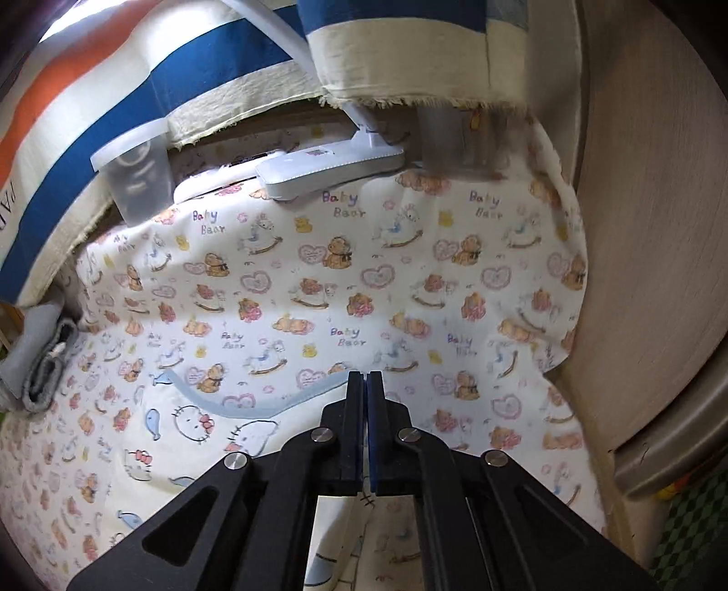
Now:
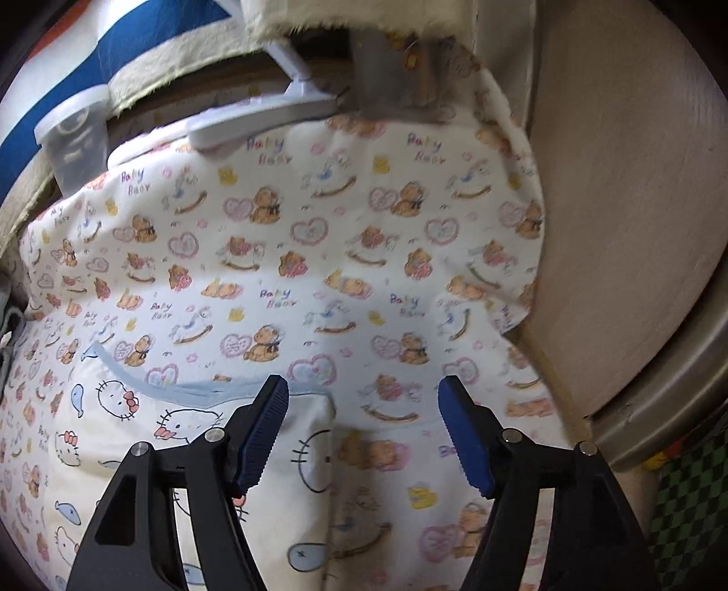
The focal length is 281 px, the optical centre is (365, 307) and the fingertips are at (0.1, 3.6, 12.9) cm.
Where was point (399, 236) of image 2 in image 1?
[458, 282]
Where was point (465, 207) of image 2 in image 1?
[518, 256]
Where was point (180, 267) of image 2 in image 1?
[251, 300]
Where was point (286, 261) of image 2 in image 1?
[354, 301]
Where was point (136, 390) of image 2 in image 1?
[211, 412]
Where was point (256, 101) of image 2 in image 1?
[326, 151]
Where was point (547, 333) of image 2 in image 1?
[583, 374]
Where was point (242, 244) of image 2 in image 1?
[314, 285]
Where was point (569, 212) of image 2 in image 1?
[609, 268]
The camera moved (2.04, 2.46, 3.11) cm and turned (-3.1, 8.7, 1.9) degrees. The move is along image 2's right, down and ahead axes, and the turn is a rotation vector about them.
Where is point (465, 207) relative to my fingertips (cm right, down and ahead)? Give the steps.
Same point in image 1: (518, 256)
Lens distortion: too large to triangulate
Estimated depth ≈ 24.7 cm
Right of the camera ≈ 9.7 cm
Down from the camera ≈ -9.7 cm
Offset = (right, down, depth) − fingertips = (9.7, -9.7, 24.7) − (0.1, 3.6, 12.9) = (9.6, -13.3, 11.8) cm
Between the fingers? no
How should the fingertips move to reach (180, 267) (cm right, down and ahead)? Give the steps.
Same point in image 1: (251, 300)
Lens distortion: too large to triangulate
Estimated depth ≈ 25.2 cm
Right of the camera ≈ -19.8 cm
Down from the camera ≈ -4.3 cm
Offset = (right, down, depth) − fingertips = (-19.8, -4.3, 25.2) − (0.1, 3.6, 12.9) = (-19.9, -7.9, 12.3) cm
Between the fingers? no
